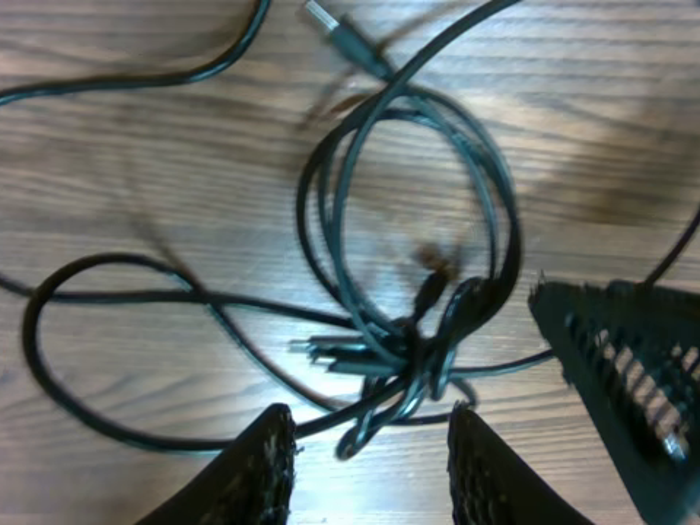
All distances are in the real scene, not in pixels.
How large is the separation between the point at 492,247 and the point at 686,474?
130mm

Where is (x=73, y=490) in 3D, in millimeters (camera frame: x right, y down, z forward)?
(-175, 145, 309)

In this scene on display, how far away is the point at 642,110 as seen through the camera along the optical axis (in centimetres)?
20.1

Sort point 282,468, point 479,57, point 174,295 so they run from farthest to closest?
point 174,295 > point 479,57 > point 282,468

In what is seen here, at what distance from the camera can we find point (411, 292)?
0.799ft

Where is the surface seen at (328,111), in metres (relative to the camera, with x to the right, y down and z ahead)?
(-0.009, -0.063, 0.199)

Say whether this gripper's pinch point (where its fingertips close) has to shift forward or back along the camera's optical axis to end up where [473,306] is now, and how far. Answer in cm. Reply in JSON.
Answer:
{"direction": "forward", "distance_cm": 12.3}

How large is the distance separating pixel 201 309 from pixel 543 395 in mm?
205

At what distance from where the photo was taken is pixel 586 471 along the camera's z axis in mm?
319

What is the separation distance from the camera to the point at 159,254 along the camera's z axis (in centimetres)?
22.9

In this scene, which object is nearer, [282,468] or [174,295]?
[282,468]

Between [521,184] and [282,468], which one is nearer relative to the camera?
[282,468]

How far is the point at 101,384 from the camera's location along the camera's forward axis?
10.50 inches

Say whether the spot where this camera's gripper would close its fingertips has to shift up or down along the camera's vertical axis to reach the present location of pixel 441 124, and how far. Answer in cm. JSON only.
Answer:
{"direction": "up", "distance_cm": 9.2}

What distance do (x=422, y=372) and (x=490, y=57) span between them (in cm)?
14.0

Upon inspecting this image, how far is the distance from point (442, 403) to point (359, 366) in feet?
0.24

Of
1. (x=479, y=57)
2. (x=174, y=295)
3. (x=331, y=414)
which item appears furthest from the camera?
(x=331, y=414)

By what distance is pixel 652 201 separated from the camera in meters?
0.22

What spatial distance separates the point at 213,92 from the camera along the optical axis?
194mm

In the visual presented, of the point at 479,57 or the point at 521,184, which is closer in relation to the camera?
the point at 479,57

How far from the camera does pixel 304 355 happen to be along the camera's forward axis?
261 millimetres

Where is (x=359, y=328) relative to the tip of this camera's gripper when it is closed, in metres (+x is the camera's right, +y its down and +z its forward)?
(0.000, -0.001, 0.140)

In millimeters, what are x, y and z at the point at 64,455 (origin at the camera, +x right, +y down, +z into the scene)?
(-171, 116, 293)

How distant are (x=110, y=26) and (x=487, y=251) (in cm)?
18.6

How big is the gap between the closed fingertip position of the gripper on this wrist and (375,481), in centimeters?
24.7

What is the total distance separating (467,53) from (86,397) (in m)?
0.26

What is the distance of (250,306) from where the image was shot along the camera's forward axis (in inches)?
9.63
